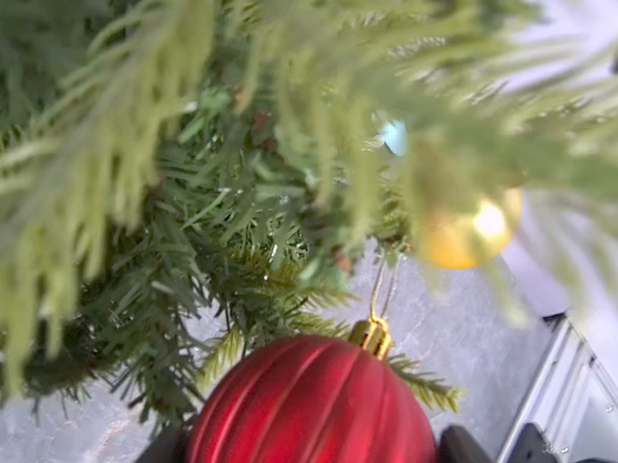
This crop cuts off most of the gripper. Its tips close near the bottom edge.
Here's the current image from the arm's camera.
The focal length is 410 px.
Measured from the fingertips, the red ball @ <307, 460> is 1.0 inches away.
